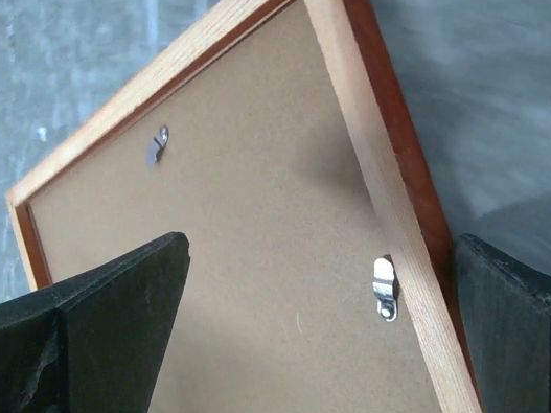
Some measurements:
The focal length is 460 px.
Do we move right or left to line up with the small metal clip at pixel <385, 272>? right
